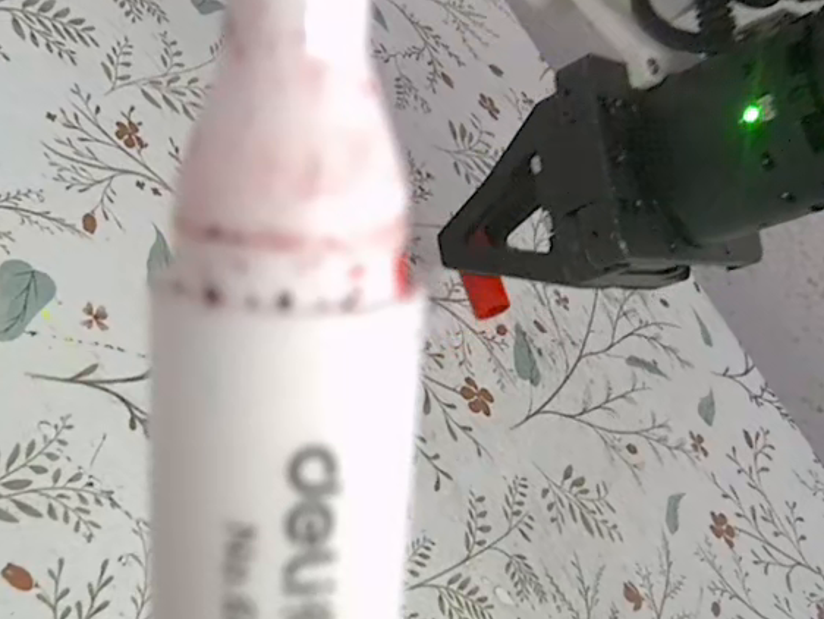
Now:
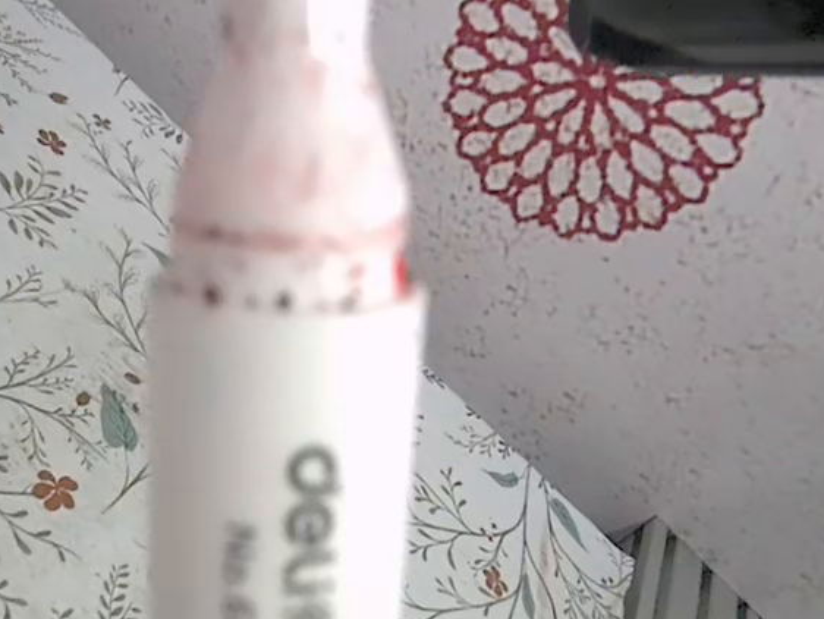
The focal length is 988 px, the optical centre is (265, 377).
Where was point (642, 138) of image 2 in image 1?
out of view
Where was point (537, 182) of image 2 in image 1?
out of view
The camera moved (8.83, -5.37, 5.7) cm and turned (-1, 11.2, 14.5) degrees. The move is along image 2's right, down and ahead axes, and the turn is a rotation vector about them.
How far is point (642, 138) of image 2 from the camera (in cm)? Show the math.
Same point in image 1: out of view, so can't triangulate
Depth by eye ≈ 54.4 cm
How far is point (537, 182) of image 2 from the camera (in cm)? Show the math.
Same point in image 1: out of view, so can't triangulate
Depth by eye ≈ 57.9 cm
